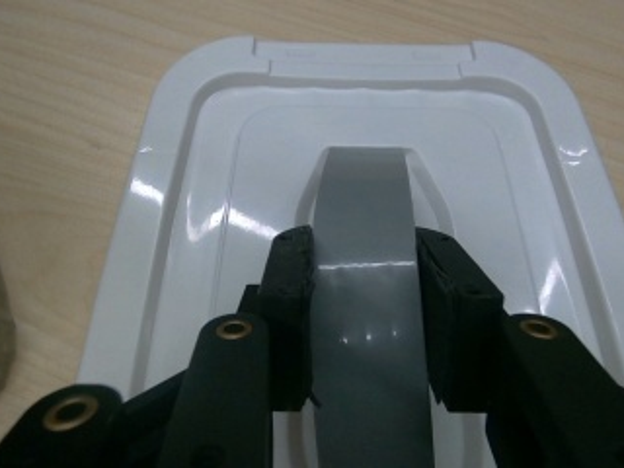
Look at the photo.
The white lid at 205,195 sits 16 cm from the camera.
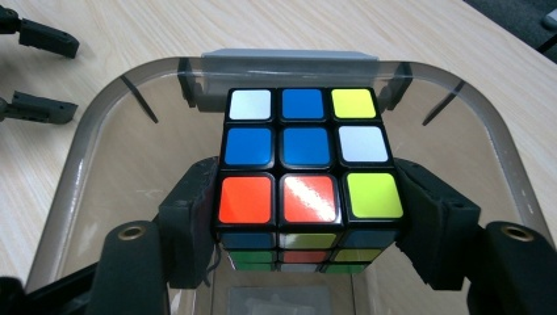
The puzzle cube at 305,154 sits 9 cm from the camera.
